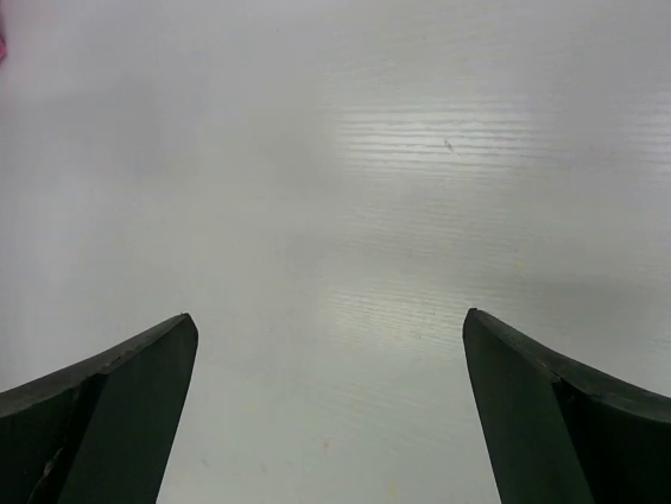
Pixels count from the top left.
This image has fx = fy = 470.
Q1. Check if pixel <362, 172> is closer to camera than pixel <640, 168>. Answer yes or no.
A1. No

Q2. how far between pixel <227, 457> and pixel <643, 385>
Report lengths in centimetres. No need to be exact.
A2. 32

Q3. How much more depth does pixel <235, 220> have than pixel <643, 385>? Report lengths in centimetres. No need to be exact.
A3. 12

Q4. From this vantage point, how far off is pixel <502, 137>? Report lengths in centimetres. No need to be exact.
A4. 24

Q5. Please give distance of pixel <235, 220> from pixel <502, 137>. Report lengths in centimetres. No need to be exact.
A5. 20

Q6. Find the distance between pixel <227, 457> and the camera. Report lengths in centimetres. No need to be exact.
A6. 40

